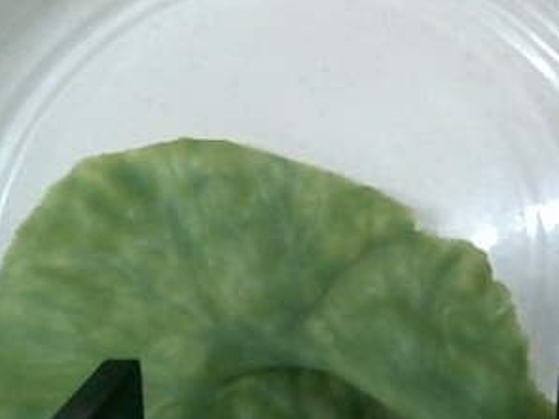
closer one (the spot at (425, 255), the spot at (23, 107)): the spot at (425, 255)
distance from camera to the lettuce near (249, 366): 17.3 cm
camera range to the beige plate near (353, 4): 19.7 cm
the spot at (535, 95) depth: 18.3 cm
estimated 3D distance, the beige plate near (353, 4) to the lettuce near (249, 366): 9.8 cm
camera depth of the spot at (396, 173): 18.6 cm
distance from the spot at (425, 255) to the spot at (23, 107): 10.7 cm
